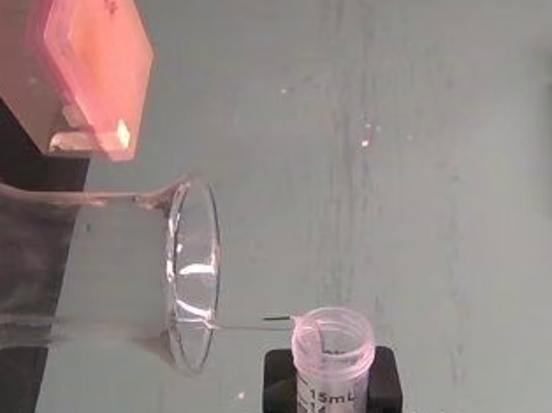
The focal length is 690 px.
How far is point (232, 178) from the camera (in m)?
0.865
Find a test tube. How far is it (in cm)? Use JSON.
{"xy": [327, 396], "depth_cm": 14.3}
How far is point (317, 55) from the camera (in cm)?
94.8
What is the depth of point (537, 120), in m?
0.881
